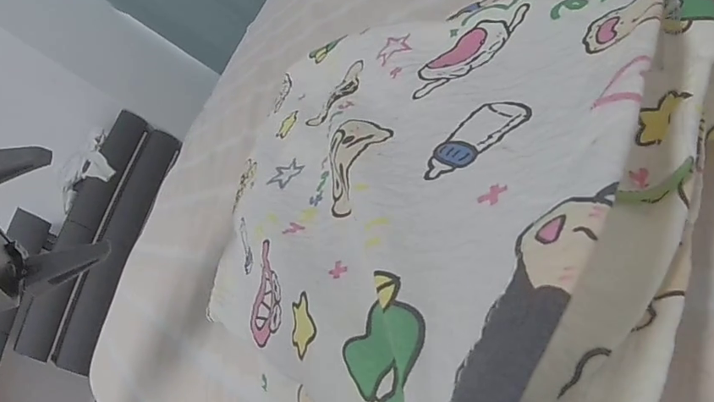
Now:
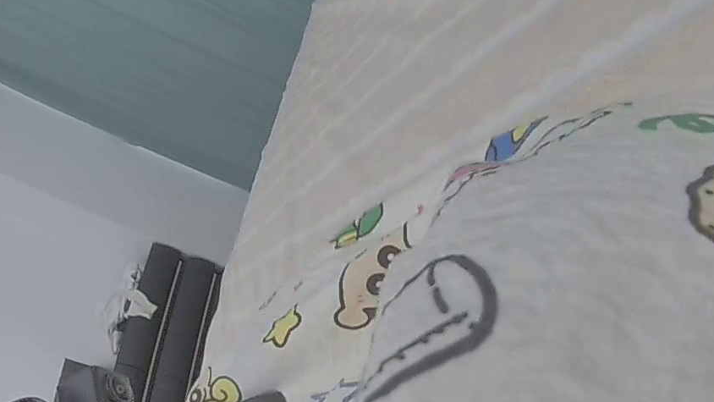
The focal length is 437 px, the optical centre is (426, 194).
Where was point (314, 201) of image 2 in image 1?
[287, 58]
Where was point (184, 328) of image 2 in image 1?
[137, 198]
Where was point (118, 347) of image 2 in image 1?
[70, 205]
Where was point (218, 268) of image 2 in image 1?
[180, 140]
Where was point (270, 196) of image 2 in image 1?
[248, 60]
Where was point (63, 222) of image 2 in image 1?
[38, 74]
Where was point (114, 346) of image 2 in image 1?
[67, 204]
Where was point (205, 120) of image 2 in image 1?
out of view
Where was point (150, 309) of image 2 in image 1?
[108, 172]
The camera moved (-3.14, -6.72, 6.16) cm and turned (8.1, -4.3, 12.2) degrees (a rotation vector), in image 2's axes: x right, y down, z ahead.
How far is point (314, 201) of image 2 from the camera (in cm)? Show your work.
In image 1: (287, 58)
Lens distortion: too large to triangulate
Estimated depth ≈ 50.4 cm
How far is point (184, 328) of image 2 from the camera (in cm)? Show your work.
In image 1: (137, 198)
Lens distortion: too large to triangulate
Estimated depth ≈ 175.5 cm
